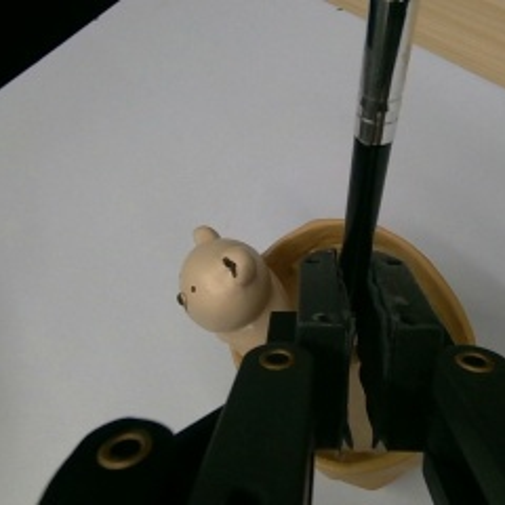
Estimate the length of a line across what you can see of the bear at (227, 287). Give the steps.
Physical size ≈ 2.6 cm
Edges: (196, 323), (258, 253)
Size in the image = √((258 − 196)² + (323 − 253)²) = 94 px
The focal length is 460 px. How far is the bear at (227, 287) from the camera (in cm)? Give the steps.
Distance = focal length × physical size ÷ size in the image = 460 × 2.6 ÷ 94 = 12.7 cm
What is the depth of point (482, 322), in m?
0.197
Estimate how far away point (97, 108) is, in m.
0.344
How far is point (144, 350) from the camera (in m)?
0.233
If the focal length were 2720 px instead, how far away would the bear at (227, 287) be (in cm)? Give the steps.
Distance = focal length × physical size ÷ size in the image = 2720 × 2.6 ÷ 94 = 75.2 cm
